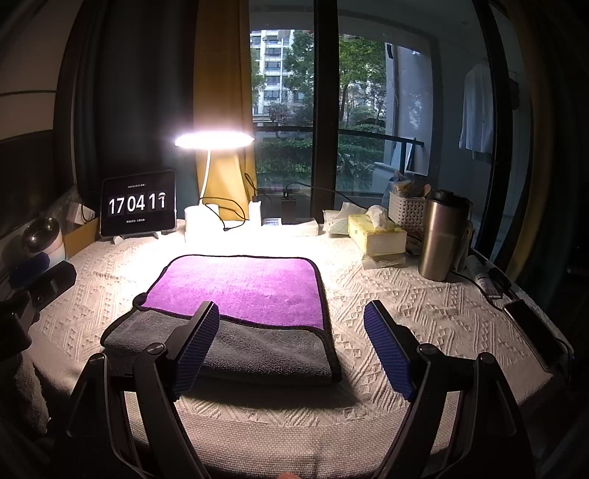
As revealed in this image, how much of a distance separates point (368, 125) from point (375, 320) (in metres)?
2.997

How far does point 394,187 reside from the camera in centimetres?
54.3

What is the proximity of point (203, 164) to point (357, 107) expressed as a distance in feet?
8.611

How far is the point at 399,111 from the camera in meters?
2.272

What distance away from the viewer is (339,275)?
41.4 centimetres

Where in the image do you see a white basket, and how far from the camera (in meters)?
[409, 210], 0.518 meters

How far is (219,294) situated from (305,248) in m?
0.236

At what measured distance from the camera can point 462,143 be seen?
53.94 inches

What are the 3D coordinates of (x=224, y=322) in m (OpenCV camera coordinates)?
(-0.086, 0.105, 0.270)

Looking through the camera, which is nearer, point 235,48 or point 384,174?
point 235,48

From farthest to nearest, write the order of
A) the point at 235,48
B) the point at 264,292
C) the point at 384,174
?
the point at 384,174
the point at 235,48
the point at 264,292

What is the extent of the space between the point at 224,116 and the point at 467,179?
203.8 centimetres

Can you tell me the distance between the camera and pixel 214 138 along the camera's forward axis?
38.6 centimetres

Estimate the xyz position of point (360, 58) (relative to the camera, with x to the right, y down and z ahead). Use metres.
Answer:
(0.921, -2.403, 2.175)

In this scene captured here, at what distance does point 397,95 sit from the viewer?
2.239m

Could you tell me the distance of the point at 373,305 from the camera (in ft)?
0.349

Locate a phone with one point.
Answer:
(533, 331)

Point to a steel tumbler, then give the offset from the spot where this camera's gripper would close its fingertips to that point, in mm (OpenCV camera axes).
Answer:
[441,240], offset (269, -38, 213)

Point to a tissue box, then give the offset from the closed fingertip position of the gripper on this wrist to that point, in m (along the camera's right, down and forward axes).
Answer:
(375, 234), offset (0.161, -0.049, 0.289)

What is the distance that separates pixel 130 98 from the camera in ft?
1.484
